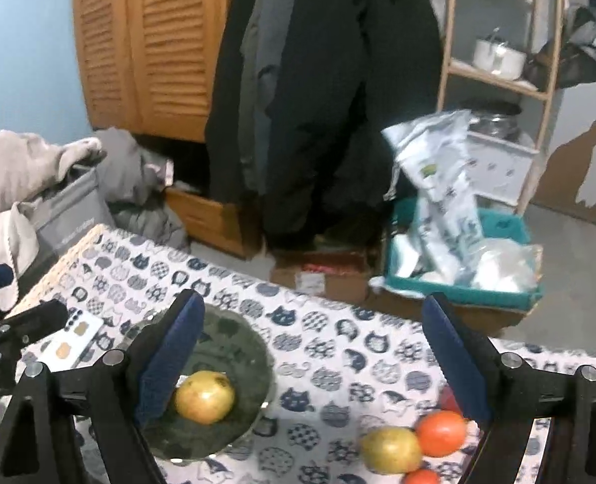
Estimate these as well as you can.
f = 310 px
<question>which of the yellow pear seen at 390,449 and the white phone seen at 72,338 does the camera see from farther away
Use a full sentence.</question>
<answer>Out of the yellow pear seen at 390,449 and the white phone seen at 72,338, the one further from the camera is the white phone.</answer>
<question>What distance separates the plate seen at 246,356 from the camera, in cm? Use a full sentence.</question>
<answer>Looking through the camera, the plate seen at 246,356 is about 43.6 centimeters away.</answer>
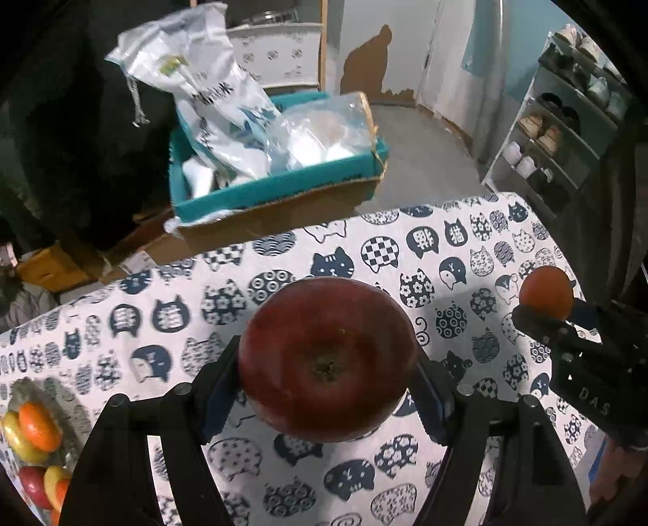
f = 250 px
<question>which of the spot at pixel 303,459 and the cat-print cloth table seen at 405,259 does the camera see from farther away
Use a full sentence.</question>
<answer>Out of the spot at pixel 303,459 and the cat-print cloth table seen at 405,259, the one further from the camera is the cat-print cloth table seen at 405,259.</answer>
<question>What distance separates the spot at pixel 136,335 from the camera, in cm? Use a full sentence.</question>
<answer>Looking through the camera, the spot at pixel 136,335 is about 17.1 centimeters away.</answer>
